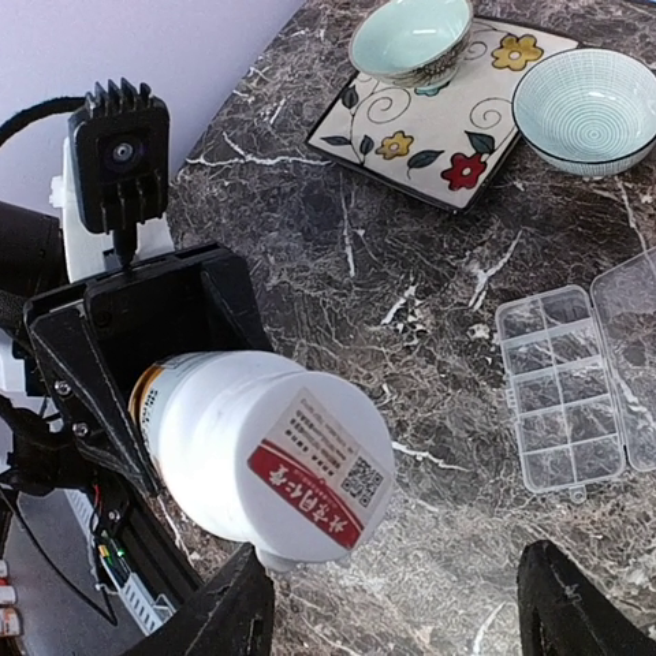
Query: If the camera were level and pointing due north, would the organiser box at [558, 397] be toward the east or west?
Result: East
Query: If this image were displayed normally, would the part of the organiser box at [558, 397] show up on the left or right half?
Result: Right
